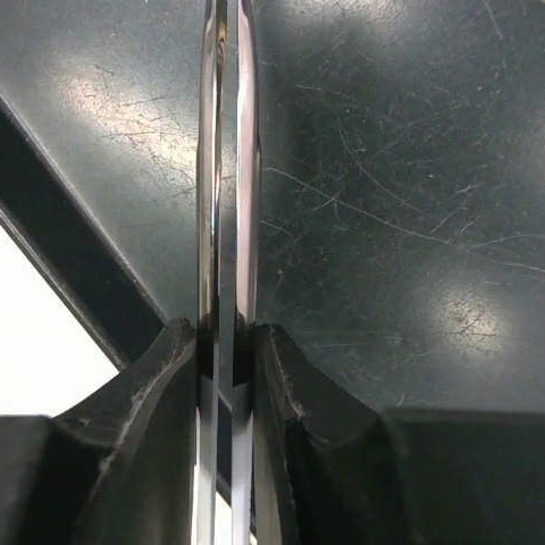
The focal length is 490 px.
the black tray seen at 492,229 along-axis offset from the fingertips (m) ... 0.04
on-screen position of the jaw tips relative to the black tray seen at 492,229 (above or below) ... below
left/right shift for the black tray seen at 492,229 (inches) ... right: 4
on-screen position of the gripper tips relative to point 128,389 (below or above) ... above
